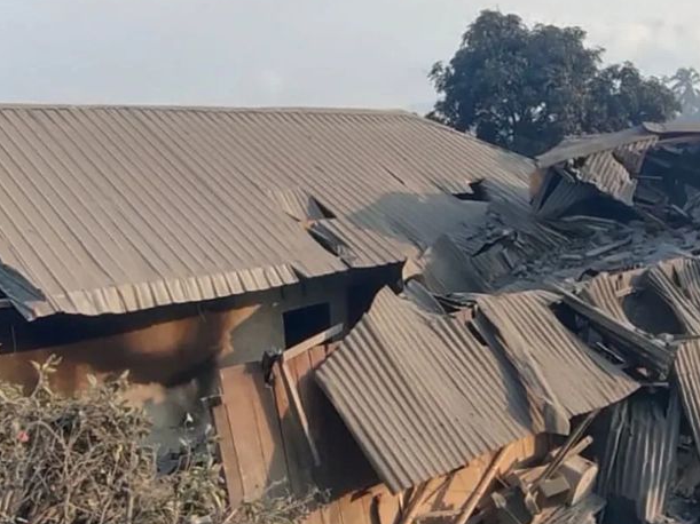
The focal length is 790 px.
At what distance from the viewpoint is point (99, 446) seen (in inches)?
180

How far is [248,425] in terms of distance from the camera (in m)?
6.33

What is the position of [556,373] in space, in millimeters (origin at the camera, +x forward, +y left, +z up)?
(7623, -2024, -1096)

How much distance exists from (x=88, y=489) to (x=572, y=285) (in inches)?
252

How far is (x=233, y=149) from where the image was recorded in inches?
490

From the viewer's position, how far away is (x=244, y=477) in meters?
6.20

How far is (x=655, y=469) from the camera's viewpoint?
302 inches

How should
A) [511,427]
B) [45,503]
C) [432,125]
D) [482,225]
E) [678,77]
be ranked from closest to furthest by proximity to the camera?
1. [45,503]
2. [511,427]
3. [482,225]
4. [432,125]
5. [678,77]

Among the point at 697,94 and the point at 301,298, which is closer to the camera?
the point at 301,298

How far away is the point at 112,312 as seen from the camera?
26.2 feet

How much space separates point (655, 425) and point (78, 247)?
21.0 ft

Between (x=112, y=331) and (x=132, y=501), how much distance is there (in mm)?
4584

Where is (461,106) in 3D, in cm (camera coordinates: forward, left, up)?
(2152, -306, 428)

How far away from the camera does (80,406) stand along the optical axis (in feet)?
15.4

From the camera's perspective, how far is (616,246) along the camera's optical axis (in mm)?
11660

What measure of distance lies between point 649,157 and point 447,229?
17.3 ft

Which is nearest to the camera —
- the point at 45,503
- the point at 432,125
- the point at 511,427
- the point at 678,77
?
the point at 45,503

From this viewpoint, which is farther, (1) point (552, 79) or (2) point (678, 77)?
(2) point (678, 77)

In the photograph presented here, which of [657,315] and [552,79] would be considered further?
[552,79]

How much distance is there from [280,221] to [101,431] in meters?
6.09

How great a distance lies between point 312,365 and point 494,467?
1991mm

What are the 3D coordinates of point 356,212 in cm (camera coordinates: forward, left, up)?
(1136, -10, 72)

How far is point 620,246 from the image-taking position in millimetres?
11672
